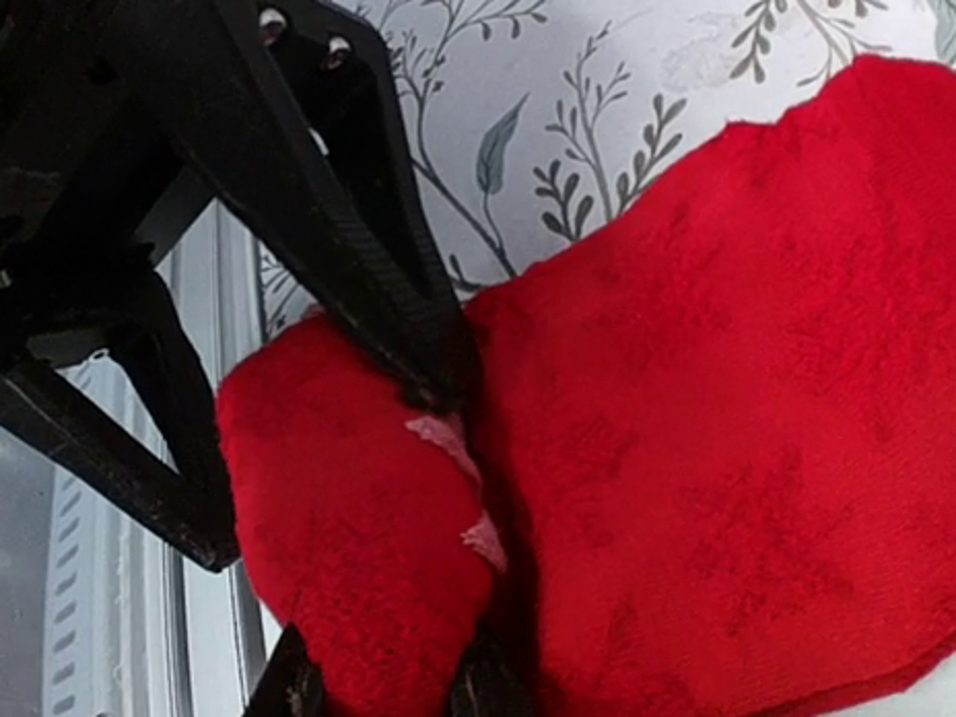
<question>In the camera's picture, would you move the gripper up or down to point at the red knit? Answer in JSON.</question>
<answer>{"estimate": "up"}</answer>
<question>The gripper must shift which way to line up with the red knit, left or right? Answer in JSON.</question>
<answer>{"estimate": "right"}</answer>
